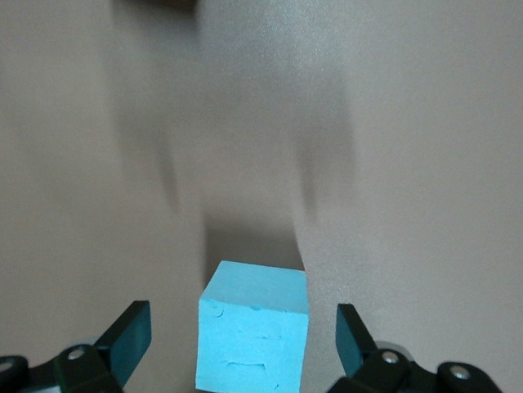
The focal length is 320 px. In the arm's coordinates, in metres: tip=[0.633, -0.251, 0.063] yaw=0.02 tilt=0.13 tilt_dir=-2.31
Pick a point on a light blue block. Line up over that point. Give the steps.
Light blue block: at (253, 311)
Spot straight below the gripper: (246, 309)
Error right in the picture ~ 0.004 m
Error up in the picture ~ 0.000 m
Picture right, in the arm's axes = (cos(yaw), sin(yaw)) = (cos(0.02), sin(0.02)) = (1.000, 0.020)
Picture up, in the arm's axes = (-sin(yaw), cos(yaw)) = (-0.020, 1.000)
Move = error right * picture right + error up * picture up = 0.004 * (1.000, 0.020) + 0.000 * (-0.020, 1.000) = (0.004, 0.000) m
Target = tip + move = (0.633, -0.251) + (0.004, 0.000) = (0.637, -0.251) m
Distance to move = sqrt(0.004**2 + 0.000**2) = 0.004 m
Lined up already (within 0.02 m)? 0.004 < 0.02, so yes
